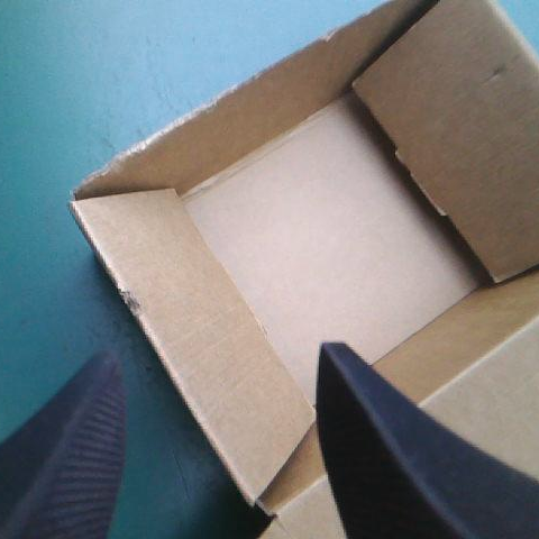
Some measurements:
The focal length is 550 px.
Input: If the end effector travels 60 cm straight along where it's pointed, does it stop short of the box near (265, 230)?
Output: No
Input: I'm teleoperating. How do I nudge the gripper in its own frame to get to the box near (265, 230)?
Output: Right: 4.0 cm / down: 6.9 cm / forward: 29.6 cm
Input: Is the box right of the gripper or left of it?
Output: Right
